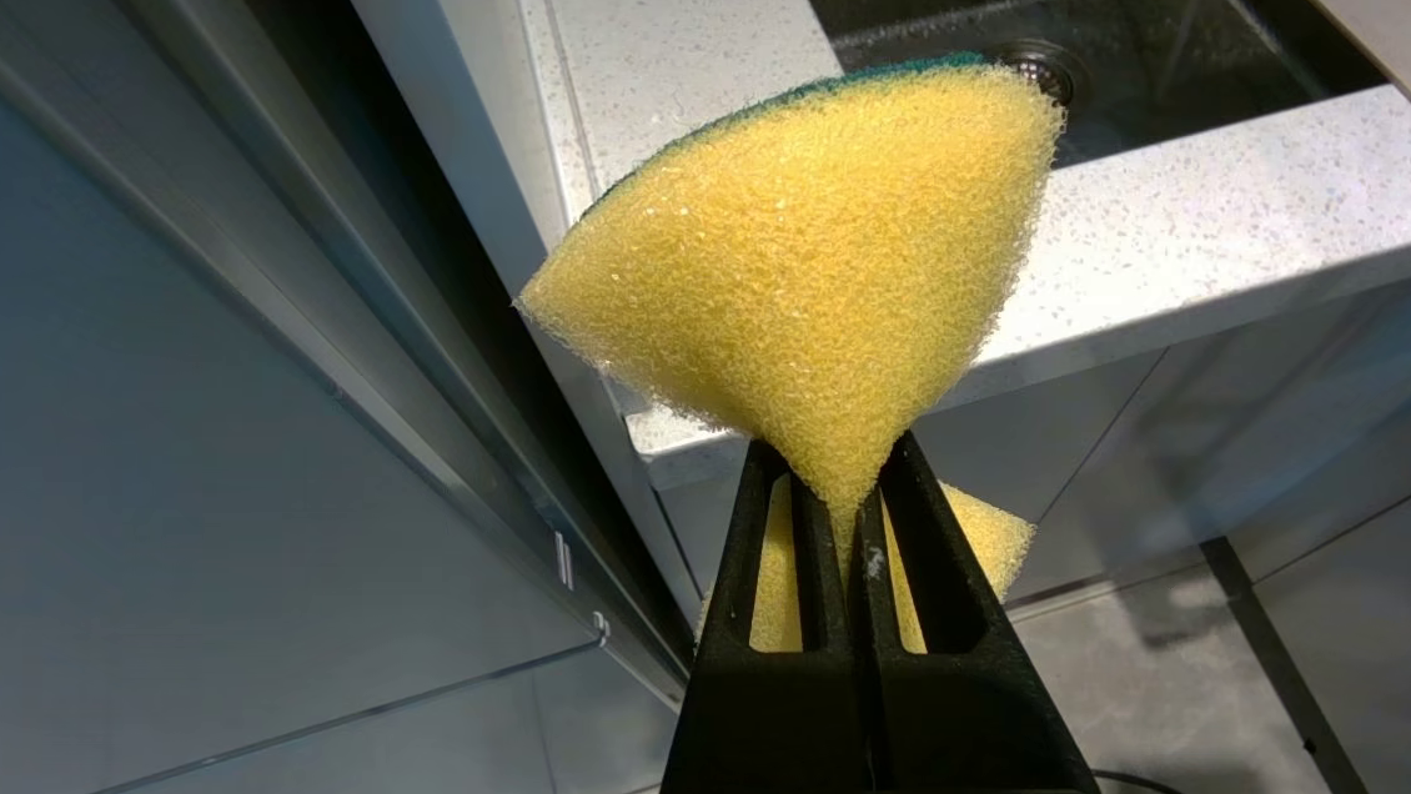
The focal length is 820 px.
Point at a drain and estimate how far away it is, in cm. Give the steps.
Location: (1047, 65)
Opposite edges: (1008, 41), (1086, 93)
Size in pixels = sqrt((1086 - 1008)^2 + (93 - 41)^2) = 94 px
Actual size ≈ 9.4 cm
Depth = focal length * actual size / size in pixels = 820 * 9.4 / 94 = 82.0 cm
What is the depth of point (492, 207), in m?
0.235
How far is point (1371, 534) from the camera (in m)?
0.828
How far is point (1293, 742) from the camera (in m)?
0.939
